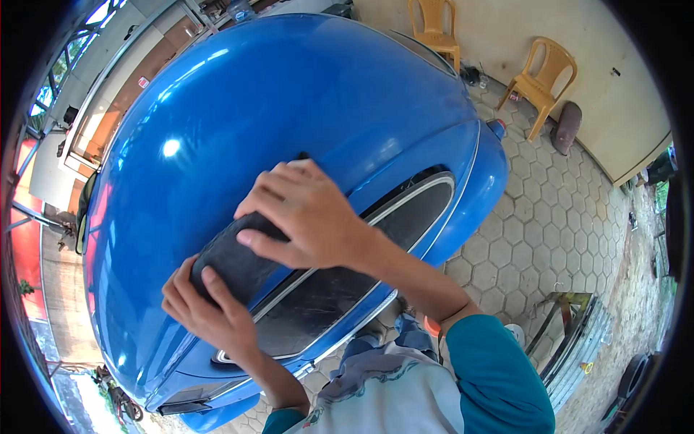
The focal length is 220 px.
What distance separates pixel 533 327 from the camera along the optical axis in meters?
1.018

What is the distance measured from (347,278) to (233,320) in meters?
0.257

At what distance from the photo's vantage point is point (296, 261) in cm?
20.6

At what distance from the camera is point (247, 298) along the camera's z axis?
22.6 centimetres

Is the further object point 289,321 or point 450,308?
point 289,321

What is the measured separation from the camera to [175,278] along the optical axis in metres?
0.182

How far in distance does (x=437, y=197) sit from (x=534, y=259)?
1377mm

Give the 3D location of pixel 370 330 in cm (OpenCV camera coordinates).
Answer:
(16.1, 66.7, 129.3)

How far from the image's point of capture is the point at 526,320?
105.9 cm

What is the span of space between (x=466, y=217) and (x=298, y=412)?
2.729 feet

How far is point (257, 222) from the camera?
206mm

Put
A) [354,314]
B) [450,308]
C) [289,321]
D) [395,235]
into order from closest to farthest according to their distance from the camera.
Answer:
1. [450,308]
2. [289,321]
3. [395,235]
4. [354,314]

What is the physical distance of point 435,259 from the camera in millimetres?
829

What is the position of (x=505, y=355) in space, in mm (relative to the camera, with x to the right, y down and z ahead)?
(190, 153, 177)

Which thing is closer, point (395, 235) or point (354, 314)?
point (395, 235)

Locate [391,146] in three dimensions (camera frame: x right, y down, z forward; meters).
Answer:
(0.070, -0.121, 0.318)

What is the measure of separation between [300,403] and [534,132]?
2236 millimetres

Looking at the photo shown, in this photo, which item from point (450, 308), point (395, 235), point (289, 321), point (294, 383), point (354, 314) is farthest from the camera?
point (354, 314)

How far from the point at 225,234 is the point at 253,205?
0.152 feet

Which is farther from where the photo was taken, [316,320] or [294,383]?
[316,320]

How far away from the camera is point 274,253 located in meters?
0.201

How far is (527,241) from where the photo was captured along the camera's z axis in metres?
1.218

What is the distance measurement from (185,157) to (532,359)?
199.9 centimetres
